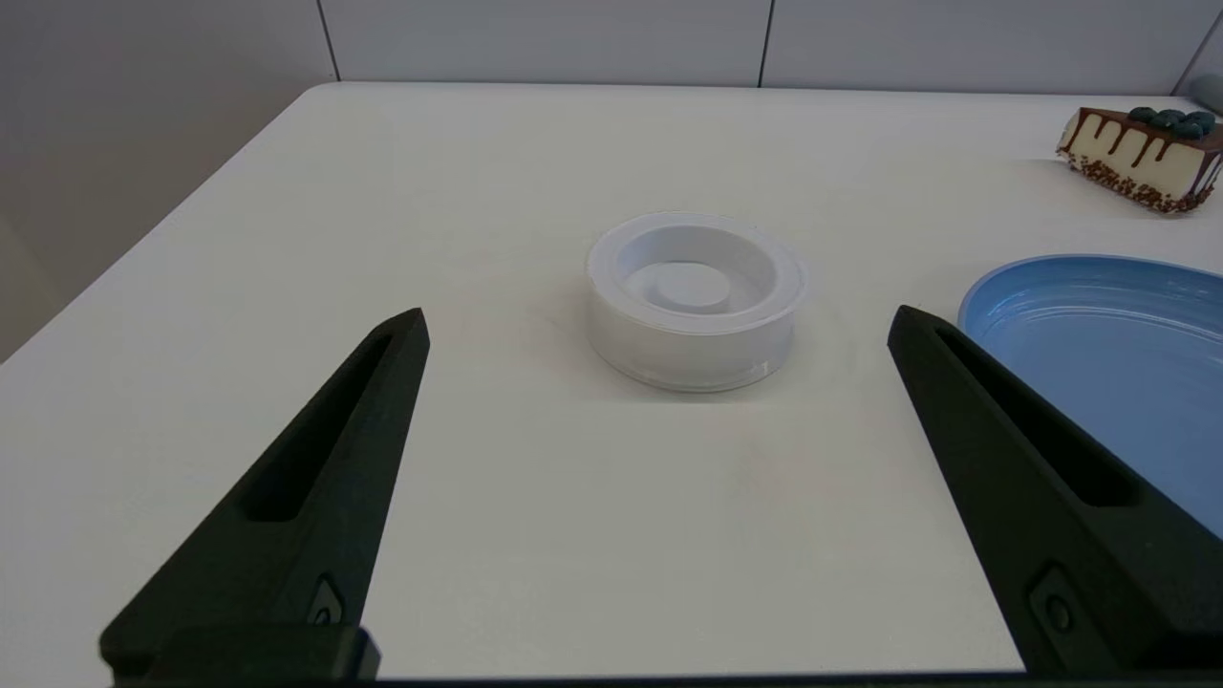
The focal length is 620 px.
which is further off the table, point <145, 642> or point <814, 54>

Point <145, 642>

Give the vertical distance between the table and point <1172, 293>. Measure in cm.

1.7 cm

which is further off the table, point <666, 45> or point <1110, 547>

Point <1110, 547>

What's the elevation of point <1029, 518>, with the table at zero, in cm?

12.7 cm

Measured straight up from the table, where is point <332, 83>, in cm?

0.0 cm

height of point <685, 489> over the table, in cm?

0.0 cm

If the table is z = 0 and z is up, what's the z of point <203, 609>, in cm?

13.6 cm

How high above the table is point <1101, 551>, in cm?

13.4 cm

